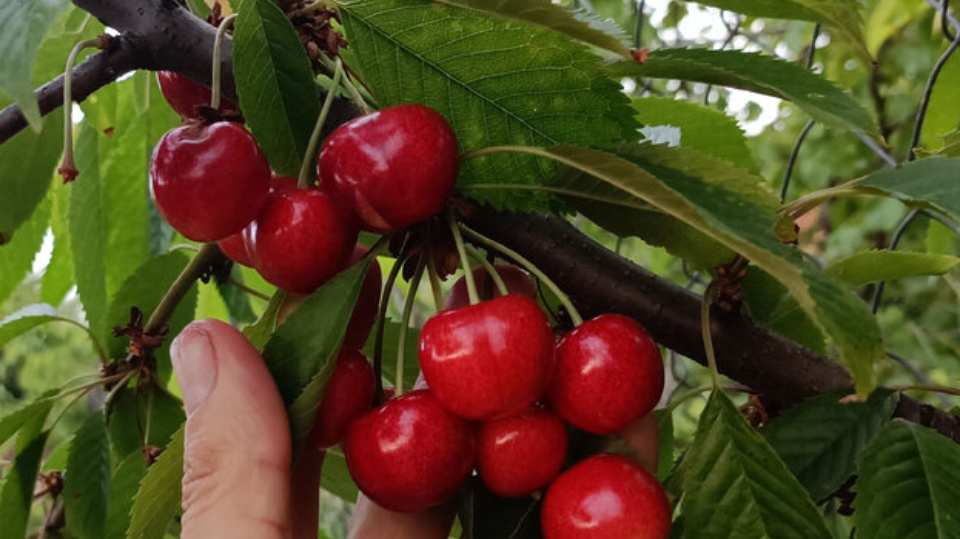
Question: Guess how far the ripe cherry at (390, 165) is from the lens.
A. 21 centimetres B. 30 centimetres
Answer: A. 21 centimetres

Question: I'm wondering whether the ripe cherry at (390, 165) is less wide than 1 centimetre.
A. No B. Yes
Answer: A. No

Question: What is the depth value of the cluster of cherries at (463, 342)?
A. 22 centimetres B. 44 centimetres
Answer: A. 22 centimetres

